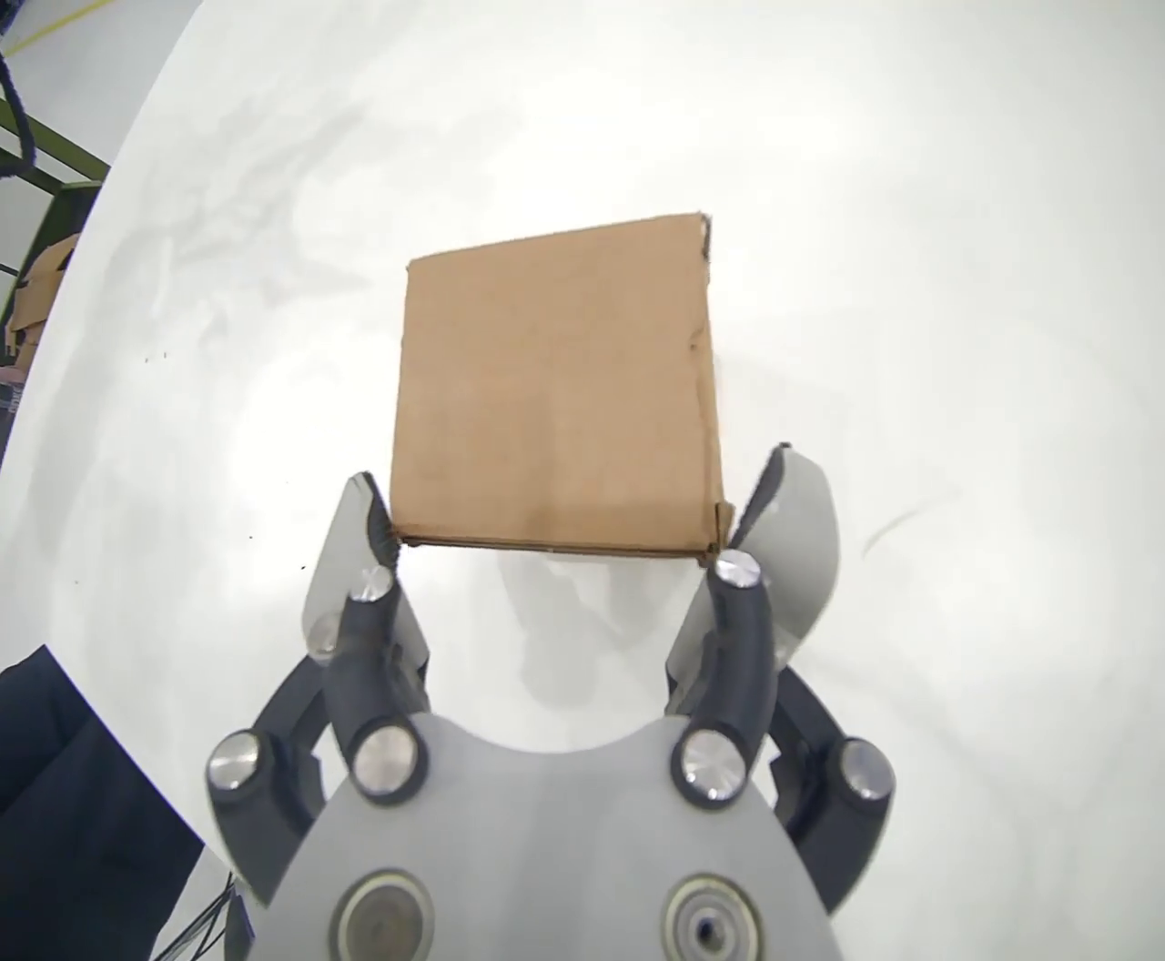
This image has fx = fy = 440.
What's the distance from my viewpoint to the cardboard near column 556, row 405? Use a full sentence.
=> From where the picture was taken, the cardboard near column 556, row 405 is about 9.9 cm away.
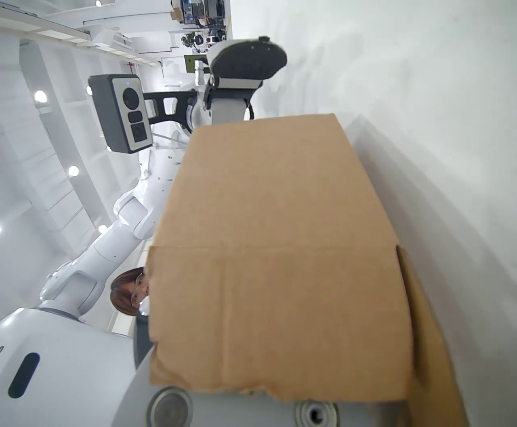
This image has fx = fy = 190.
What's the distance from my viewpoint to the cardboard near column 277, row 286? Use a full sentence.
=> From where the picture was taken, the cardboard near column 277, row 286 is about 5.1 cm away.
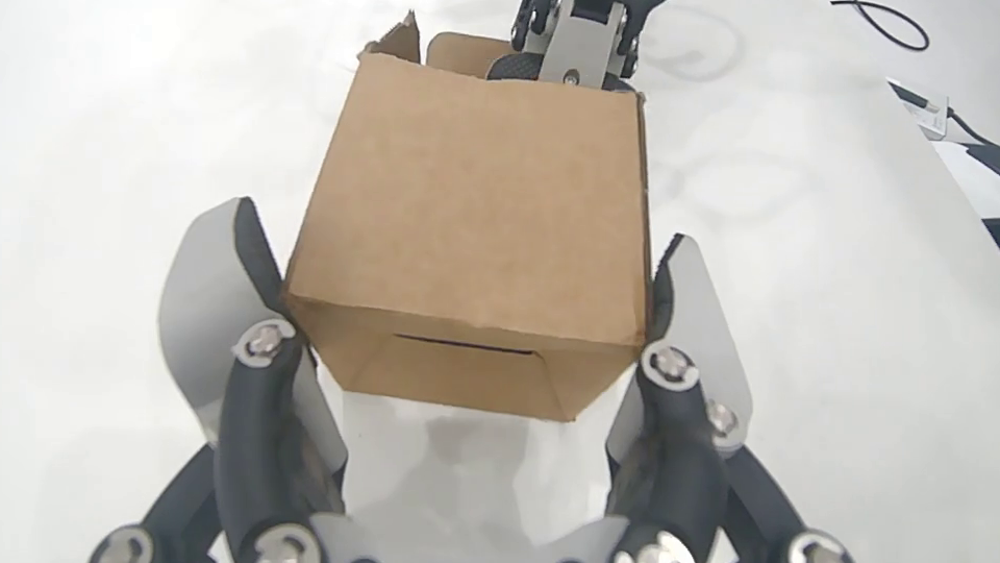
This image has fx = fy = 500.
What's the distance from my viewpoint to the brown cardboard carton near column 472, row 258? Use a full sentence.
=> From where the picture was taken, the brown cardboard carton near column 472, row 258 is about 11.0 cm away.
